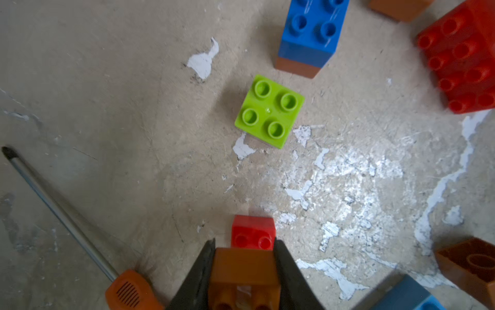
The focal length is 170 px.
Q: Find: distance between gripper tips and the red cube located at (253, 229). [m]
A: 0.027
